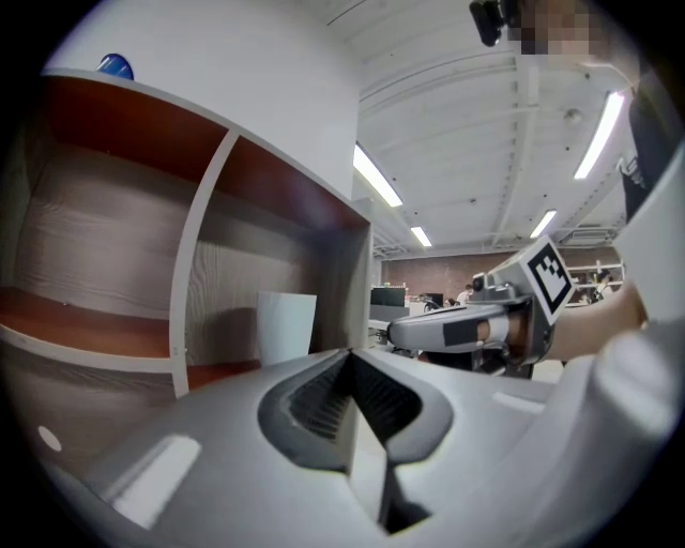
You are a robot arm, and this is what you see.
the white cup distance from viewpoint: 17.4 cm
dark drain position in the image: not in this picture
